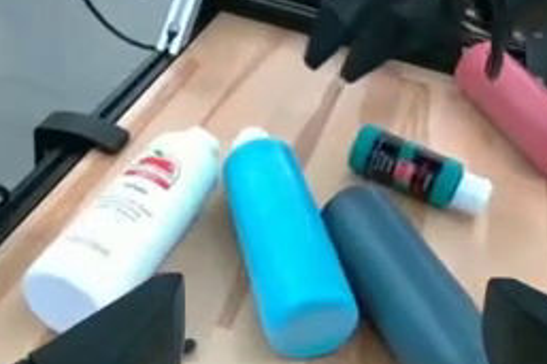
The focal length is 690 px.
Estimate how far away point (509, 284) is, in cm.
10.1
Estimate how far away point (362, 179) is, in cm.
50.1
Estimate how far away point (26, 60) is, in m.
2.17
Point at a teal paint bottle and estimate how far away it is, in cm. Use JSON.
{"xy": [394, 162], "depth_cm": 47.9}
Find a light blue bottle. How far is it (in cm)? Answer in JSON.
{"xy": [301, 290], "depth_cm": 34.5}
